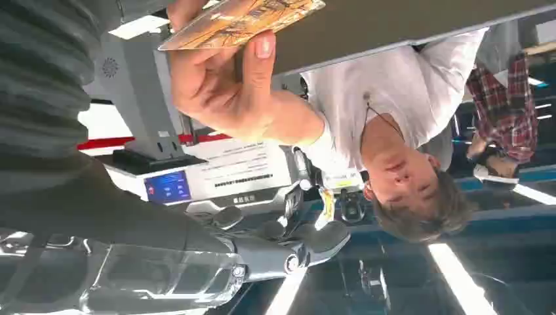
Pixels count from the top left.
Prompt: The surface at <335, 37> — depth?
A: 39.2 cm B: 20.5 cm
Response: B

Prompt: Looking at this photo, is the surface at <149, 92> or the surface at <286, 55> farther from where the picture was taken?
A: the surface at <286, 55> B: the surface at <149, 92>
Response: B

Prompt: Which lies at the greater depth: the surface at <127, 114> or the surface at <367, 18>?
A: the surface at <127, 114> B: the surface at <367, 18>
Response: A

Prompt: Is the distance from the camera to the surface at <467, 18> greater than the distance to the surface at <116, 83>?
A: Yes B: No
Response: B

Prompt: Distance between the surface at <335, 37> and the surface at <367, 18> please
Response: 2.6 cm.

